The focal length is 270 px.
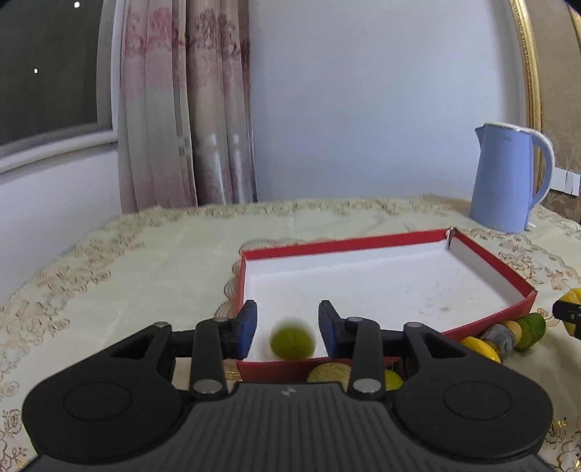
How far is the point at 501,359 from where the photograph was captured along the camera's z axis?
0.515 feet

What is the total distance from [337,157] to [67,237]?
1138 mm

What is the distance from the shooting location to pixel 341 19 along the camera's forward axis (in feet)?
2.966

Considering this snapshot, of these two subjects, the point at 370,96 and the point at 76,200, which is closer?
the point at 76,200

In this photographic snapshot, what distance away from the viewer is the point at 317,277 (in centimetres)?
33.4

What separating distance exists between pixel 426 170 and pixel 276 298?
1.032 metres

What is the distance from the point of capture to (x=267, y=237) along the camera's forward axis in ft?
1.505

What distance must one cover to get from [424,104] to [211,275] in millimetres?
1078

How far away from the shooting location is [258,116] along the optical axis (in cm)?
125.1

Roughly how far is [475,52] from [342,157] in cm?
80.7

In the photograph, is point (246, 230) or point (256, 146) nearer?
point (246, 230)

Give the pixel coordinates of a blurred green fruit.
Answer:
[292, 341]

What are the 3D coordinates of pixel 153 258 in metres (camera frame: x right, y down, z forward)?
(-0.218, 0.027, 0.400)

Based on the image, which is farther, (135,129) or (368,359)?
(135,129)

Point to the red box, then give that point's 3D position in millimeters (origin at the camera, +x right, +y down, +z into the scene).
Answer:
(512, 287), at (268, 55, 240)

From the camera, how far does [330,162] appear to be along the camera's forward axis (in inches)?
47.47

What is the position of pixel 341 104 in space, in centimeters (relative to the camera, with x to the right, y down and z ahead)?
(23.5, -60.9, 108.6)

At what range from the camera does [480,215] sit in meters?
0.492

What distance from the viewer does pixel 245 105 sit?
1125 mm
